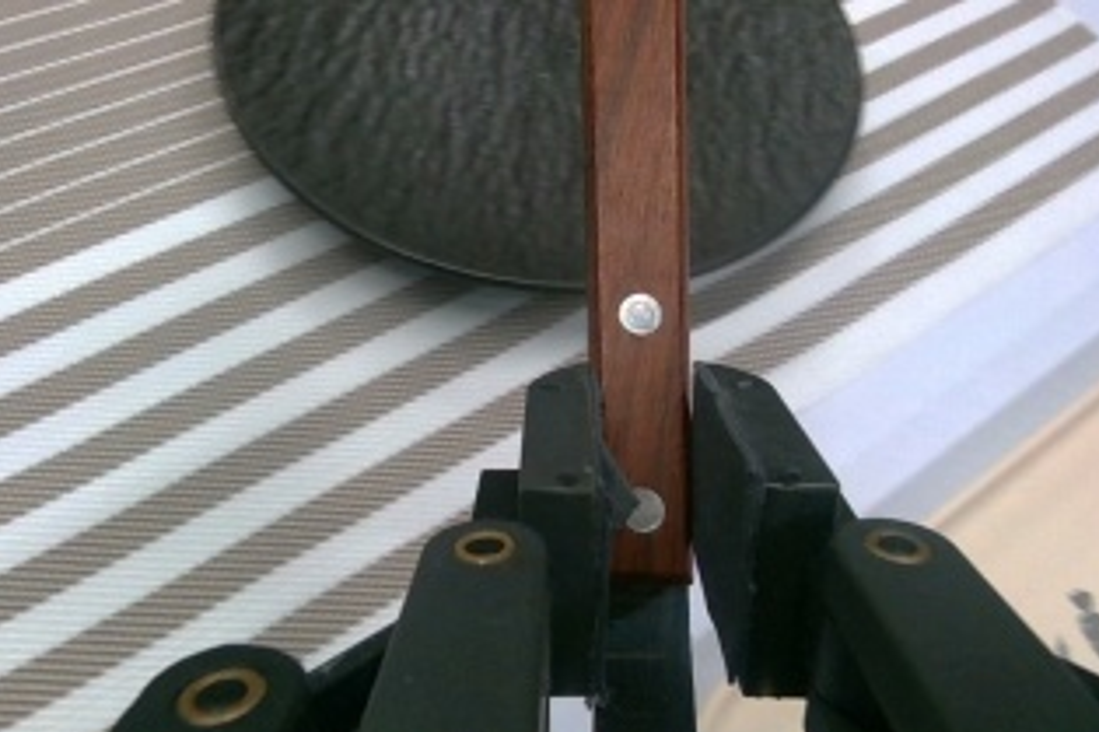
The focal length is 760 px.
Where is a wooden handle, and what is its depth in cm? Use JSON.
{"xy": [652, 432], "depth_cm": 10.0}
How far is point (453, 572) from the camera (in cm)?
7.0
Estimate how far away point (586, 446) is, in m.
0.084
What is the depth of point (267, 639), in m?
0.177
